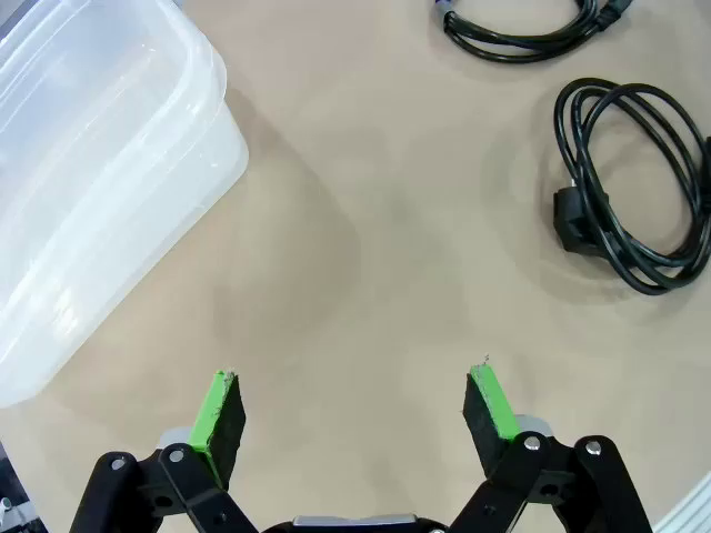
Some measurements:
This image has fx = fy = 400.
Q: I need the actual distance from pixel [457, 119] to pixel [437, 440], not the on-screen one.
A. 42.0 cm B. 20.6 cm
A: B. 20.6 cm
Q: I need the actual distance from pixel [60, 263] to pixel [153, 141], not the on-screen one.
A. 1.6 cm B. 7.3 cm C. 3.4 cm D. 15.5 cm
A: B. 7.3 cm
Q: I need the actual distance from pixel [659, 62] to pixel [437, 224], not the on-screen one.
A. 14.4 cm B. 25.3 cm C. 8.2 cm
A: B. 25.3 cm
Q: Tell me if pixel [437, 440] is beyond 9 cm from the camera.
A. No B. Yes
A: B. Yes
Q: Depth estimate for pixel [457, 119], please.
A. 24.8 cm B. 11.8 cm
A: A. 24.8 cm
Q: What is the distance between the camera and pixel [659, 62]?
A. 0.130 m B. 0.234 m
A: B. 0.234 m
